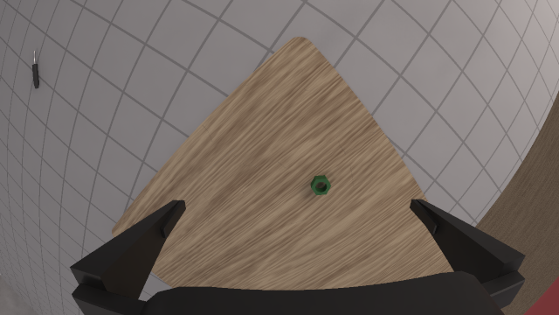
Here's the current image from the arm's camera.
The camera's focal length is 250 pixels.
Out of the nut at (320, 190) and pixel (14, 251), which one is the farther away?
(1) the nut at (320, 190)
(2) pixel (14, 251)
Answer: (2) pixel (14, 251)
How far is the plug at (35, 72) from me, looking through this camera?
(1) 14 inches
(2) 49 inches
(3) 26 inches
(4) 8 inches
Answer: (4) 8 inches
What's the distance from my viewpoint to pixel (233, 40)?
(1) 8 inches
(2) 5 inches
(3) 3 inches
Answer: (1) 8 inches
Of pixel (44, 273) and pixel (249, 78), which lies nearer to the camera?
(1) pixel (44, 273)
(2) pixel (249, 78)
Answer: (2) pixel (249, 78)
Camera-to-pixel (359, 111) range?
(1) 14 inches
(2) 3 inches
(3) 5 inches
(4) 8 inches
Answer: (4) 8 inches
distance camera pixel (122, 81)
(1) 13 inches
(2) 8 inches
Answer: (2) 8 inches
